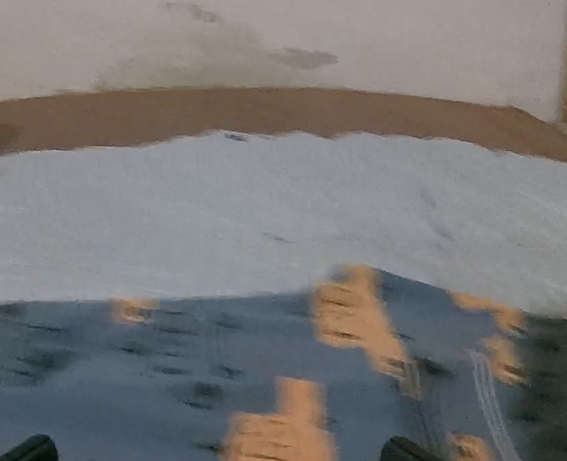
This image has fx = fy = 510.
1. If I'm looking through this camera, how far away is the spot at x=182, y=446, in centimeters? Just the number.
18.9
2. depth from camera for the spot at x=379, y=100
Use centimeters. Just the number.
129.0
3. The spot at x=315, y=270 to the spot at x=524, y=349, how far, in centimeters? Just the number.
15.3
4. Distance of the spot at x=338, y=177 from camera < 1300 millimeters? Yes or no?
yes
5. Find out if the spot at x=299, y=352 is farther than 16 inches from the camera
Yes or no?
no
